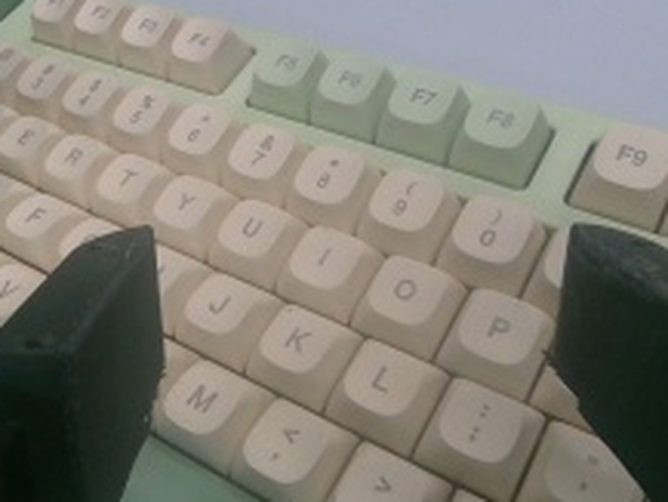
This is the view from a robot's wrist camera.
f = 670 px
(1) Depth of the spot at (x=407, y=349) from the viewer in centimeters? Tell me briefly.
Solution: Roughly 13.0 centimeters.
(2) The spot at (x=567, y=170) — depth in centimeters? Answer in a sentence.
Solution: I'd estimate 15.0 centimeters.
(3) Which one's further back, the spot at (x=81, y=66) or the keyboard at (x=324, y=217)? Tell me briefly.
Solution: The spot at (x=81, y=66).
